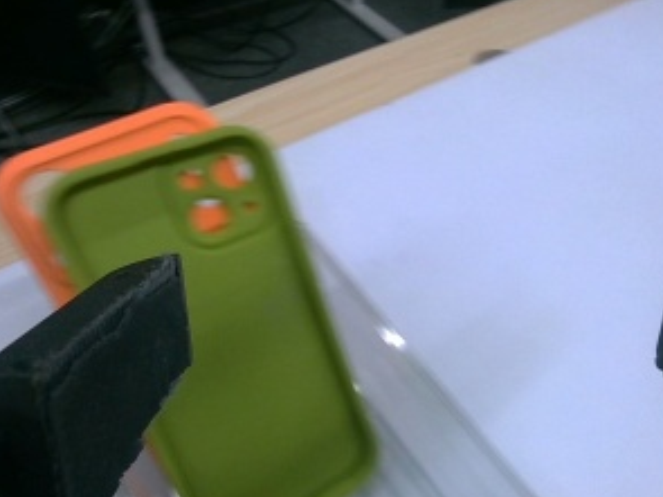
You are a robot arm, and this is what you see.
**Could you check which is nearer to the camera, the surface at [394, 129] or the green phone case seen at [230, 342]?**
the green phone case seen at [230, 342]

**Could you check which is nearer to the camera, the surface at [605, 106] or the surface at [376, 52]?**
the surface at [605, 106]

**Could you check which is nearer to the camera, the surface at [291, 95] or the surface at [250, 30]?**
the surface at [291, 95]

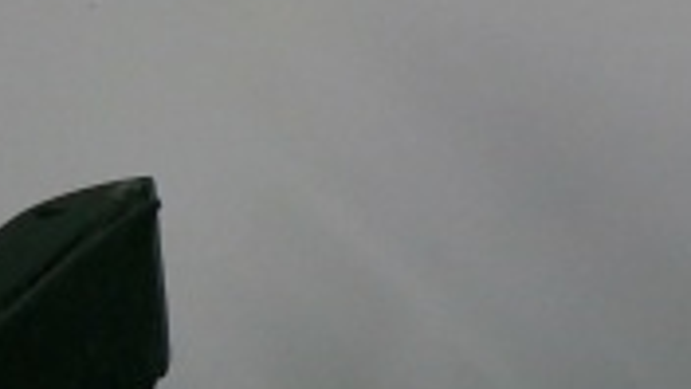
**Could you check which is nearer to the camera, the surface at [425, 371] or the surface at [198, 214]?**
the surface at [425, 371]

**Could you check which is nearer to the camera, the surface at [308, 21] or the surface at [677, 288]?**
the surface at [677, 288]

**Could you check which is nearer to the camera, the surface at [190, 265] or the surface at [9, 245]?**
the surface at [9, 245]

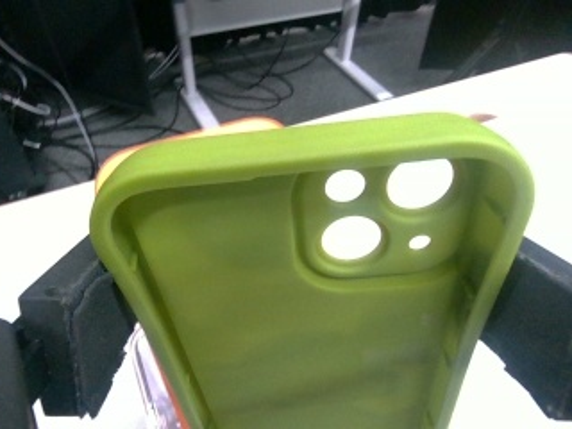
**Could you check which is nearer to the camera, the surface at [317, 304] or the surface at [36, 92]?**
the surface at [317, 304]

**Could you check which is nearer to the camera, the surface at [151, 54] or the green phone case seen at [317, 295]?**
the green phone case seen at [317, 295]

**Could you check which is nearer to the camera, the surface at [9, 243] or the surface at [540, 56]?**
the surface at [9, 243]

